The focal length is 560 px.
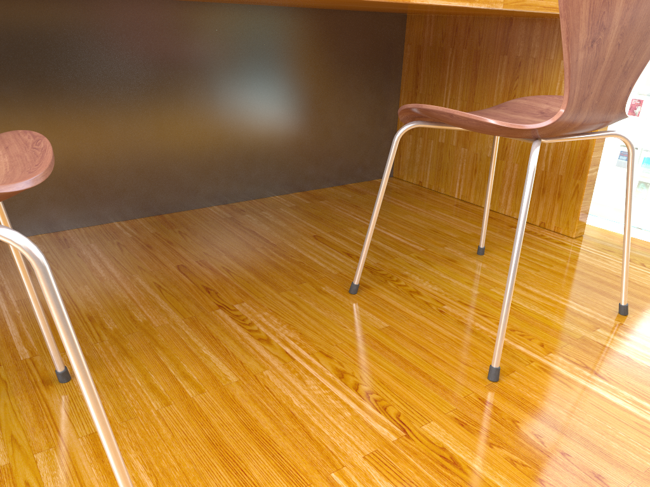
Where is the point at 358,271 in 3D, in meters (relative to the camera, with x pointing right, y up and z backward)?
(0.07, -0.06, -1.15)

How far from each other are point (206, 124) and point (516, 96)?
0.88 metres

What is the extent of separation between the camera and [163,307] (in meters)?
1.08

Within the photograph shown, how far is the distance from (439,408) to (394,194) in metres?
1.10

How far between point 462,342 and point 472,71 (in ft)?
3.28

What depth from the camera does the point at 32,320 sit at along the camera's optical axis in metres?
1.02

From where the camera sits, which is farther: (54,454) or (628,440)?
(628,440)

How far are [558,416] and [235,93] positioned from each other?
46.6 inches

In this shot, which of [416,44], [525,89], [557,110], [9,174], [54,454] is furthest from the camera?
[416,44]

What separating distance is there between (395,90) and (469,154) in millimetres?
370

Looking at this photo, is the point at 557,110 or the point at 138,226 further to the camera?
the point at 138,226

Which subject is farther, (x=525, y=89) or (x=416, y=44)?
(x=416, y=44)

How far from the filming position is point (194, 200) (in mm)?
1624

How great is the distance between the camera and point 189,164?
5.18 ft

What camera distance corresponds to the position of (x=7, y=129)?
1.29 m

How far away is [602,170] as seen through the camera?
1563 mm

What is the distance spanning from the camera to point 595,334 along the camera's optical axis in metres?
1.05

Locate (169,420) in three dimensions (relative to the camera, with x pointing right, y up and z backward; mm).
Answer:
(-216, -246, -782)

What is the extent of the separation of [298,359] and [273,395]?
0.34ft

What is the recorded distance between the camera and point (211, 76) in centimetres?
153

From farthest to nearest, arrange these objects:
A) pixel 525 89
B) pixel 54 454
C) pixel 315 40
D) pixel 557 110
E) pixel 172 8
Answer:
pixel 315 40 > pixel 525 89 > pixel 172 8 > pixel 557 110 > pixel 54 454

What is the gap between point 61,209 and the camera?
4.64 feet

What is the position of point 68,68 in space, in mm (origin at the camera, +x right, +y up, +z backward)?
(-602, 412, -1320)
